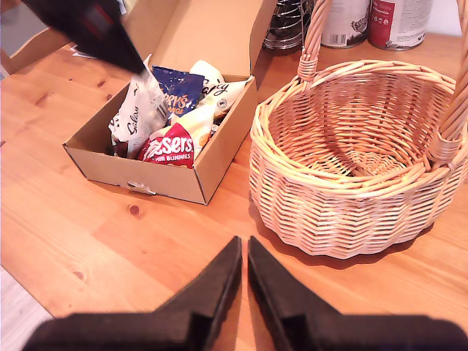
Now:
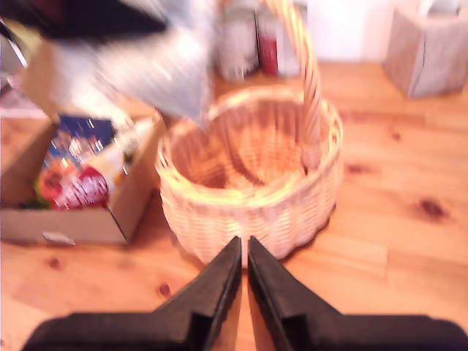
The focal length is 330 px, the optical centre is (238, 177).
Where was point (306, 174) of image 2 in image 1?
[431, 169]
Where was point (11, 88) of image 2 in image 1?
hidden
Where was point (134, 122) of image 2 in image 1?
[226, 83]
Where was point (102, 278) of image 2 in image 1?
[177, 235]
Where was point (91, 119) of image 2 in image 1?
[182, 74]
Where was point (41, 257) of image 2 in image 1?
[123, 202]
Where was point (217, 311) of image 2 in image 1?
on the gripper
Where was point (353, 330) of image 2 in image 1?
on the gripper
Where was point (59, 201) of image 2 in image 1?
[146, 153]
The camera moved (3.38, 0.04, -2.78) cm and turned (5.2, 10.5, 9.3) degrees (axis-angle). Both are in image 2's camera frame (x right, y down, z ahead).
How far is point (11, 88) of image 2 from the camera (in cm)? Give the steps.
Same point in image 1: hidden, so can't triangulate
Estimated depth ≈ 85.1 cm
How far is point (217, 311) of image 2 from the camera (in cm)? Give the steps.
Same point in image 1: it moves with the camera, so can't triangulate
Estimated depth ≈ 7.9 cm
